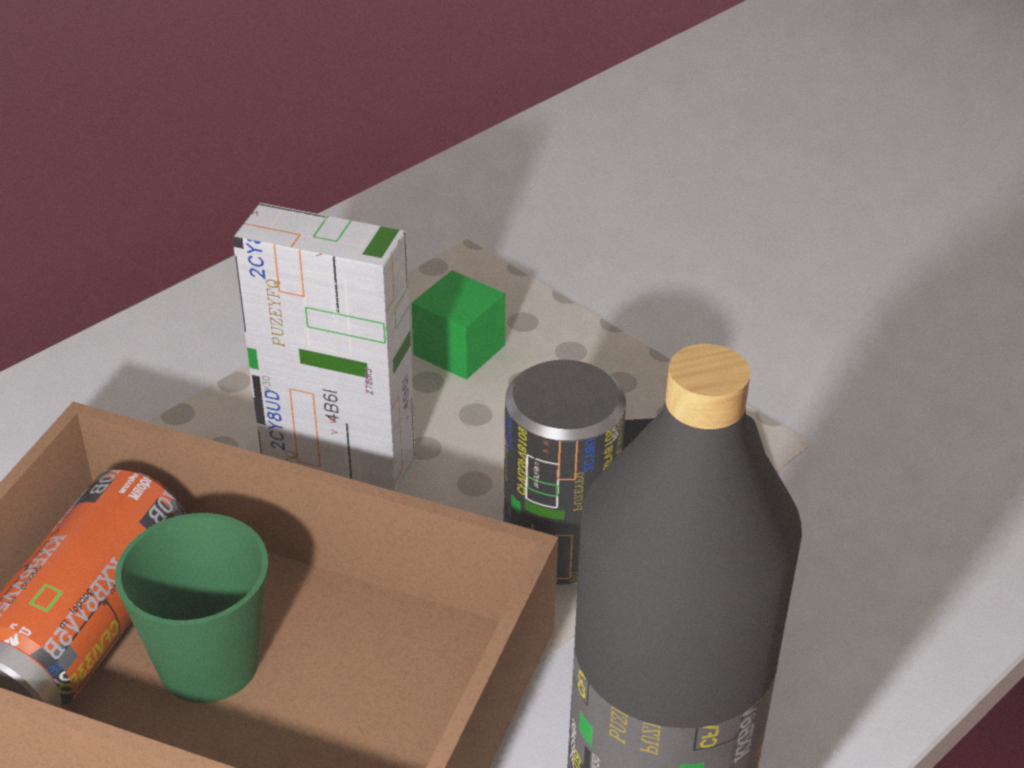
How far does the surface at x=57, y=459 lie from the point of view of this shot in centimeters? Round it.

around 90 cm

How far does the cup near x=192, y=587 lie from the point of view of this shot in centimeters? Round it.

around 86 cm

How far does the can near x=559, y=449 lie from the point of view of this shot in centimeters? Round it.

around 83 cm

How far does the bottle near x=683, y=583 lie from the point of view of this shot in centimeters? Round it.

around 59 cm

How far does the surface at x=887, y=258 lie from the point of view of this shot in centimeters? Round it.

around 116 cm

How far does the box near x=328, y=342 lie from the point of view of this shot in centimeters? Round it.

around 90 cm

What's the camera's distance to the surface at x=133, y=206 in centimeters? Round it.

around 265 cm

